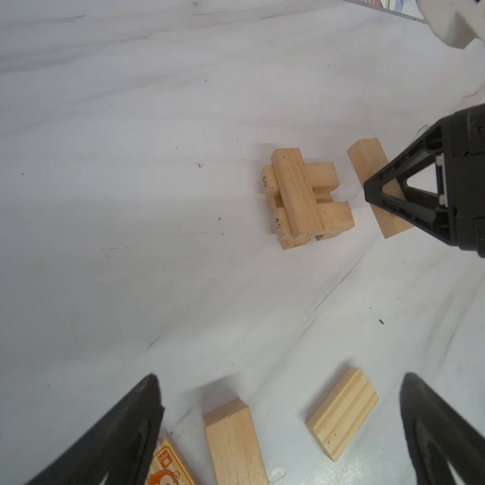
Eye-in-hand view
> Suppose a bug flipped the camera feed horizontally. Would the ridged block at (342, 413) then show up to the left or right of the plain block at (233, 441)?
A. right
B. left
B
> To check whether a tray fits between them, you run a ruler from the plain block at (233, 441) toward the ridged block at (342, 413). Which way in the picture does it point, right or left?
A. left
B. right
B
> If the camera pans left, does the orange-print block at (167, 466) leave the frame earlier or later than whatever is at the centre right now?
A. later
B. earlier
A
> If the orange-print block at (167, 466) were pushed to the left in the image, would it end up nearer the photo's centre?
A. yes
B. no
B
